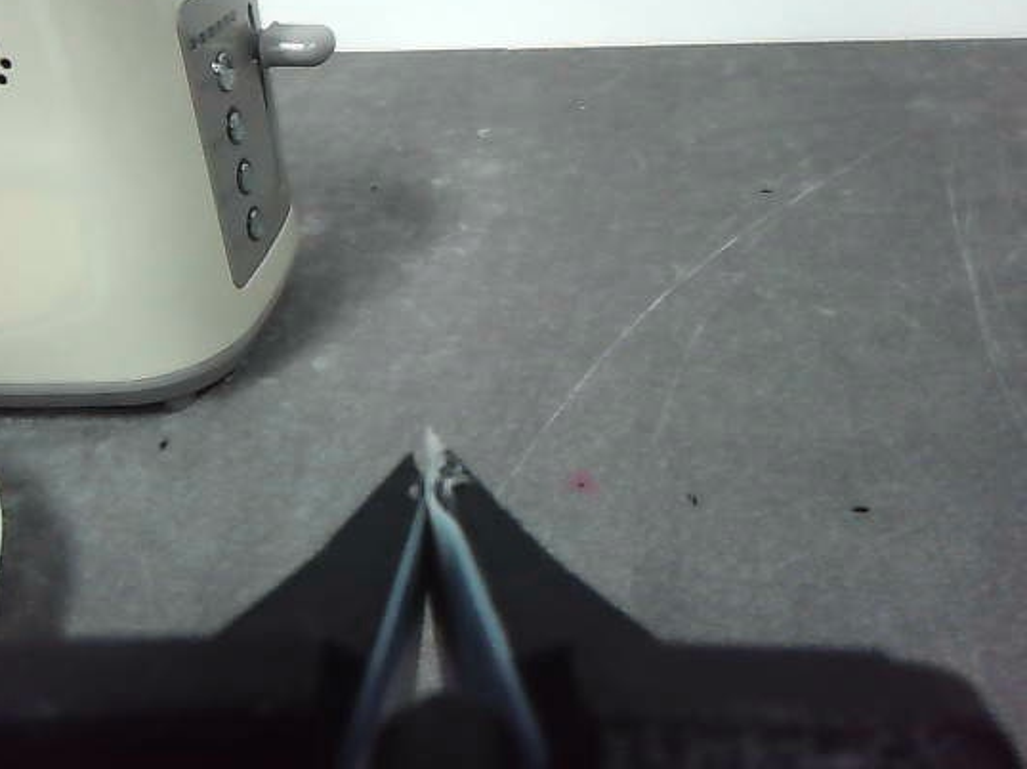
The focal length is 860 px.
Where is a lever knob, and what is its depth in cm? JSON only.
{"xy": [293, 41], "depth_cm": 34.4}
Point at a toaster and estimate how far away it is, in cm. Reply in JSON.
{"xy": [18, 140], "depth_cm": 27.8}
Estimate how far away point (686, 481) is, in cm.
30.0
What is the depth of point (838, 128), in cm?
55.0
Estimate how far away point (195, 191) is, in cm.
31.1
